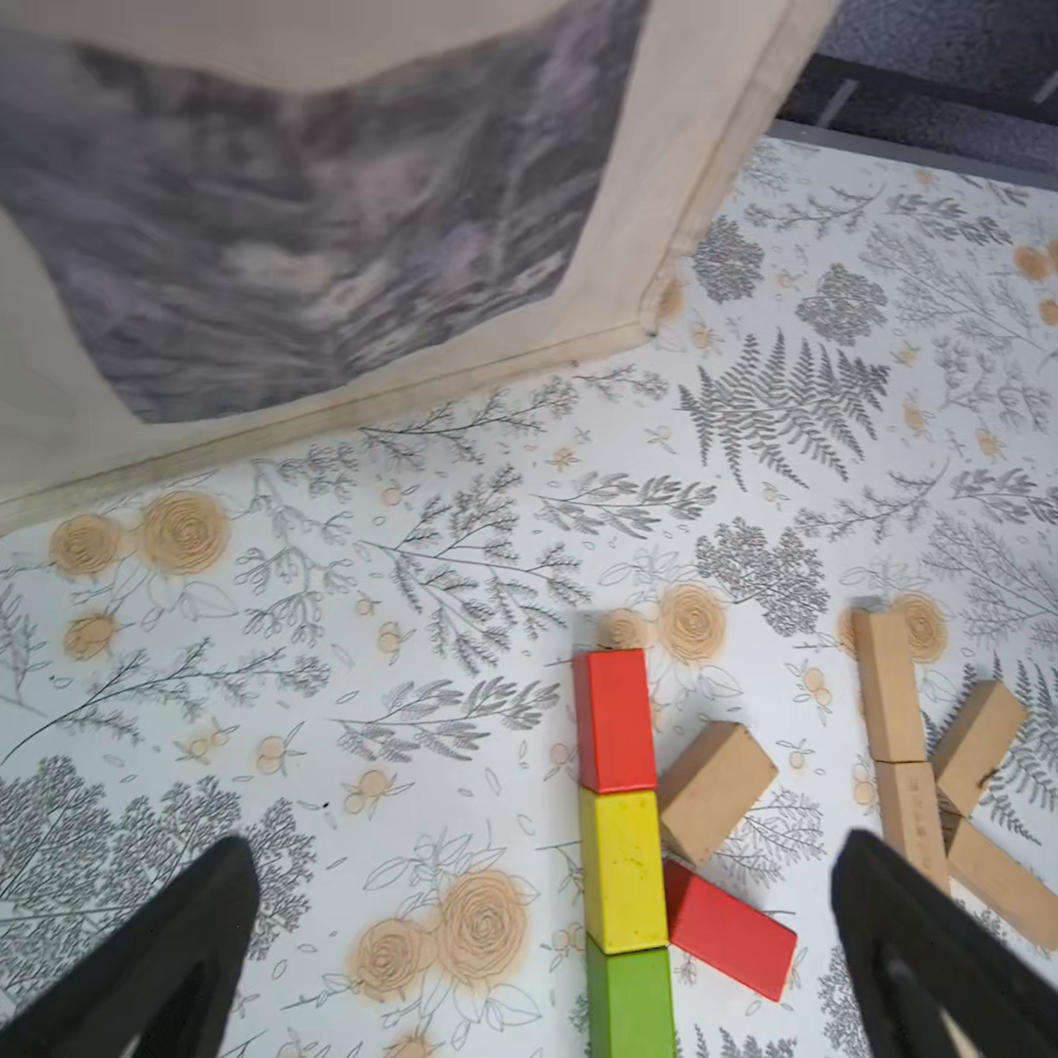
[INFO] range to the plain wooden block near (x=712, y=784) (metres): 0.28
